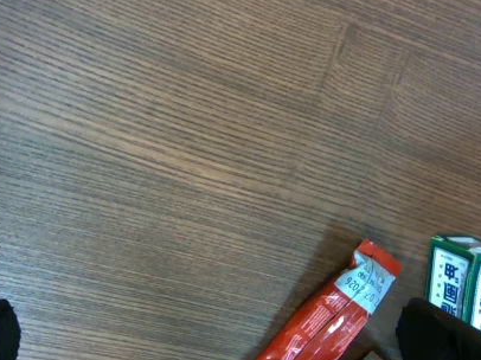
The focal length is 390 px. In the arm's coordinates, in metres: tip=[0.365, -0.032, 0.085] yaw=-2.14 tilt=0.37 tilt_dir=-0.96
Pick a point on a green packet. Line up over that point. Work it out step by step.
Green packet: pixel (472, 265)
Going straight down, the gripper lands at: (180, 228)
Gap right in the picture ≈ 0.140 m
Gap up in the picture ≈ -0.015 m
Picture right, in the arm's axes = (cos(yaw), sin(yaw)) = (cos(-2.14), sin(-2.14)) = (-0.539, -0.842)
Picture up, in the arm's axes = (-sin(yaw), cos(yaw)) = (0.842, -0.539)
Move = gap right * picture right + gap up * picture up = 0.140 * (-0.539, -0.842) + (-0.015) * (0.842, -0.539) = (-0.088, -0.110) m
New position = tip + move = (0.365, -0.032) + (-0.088, -0.110) = (0.277, -0.142) m
Length of the move = sqrt((-0.088)^2 + (-0.110)^2) = 0.141 m
Lined up already (within 0.02 m)? 0.141 >= 0.02, so no
